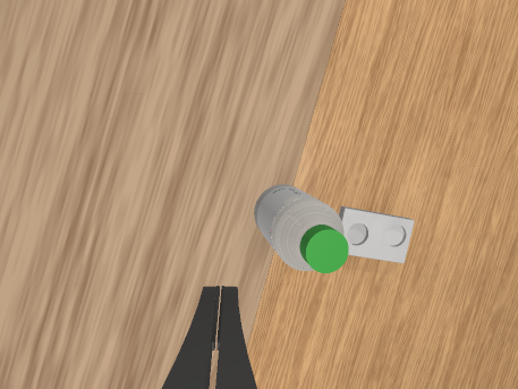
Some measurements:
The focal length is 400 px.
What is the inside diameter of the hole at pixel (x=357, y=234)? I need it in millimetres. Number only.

22

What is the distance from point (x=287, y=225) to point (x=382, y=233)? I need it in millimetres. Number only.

147

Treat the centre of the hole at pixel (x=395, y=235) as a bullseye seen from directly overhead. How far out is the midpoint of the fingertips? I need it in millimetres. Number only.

196

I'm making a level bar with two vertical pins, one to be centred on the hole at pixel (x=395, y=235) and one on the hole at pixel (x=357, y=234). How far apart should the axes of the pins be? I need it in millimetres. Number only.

40

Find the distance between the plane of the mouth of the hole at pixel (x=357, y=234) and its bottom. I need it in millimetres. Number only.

5

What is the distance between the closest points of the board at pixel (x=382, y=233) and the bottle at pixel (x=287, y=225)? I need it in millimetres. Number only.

30

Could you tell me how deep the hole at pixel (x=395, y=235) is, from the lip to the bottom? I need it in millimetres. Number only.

4

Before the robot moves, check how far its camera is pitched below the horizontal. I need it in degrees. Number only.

75

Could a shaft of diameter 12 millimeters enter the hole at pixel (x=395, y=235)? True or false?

True.

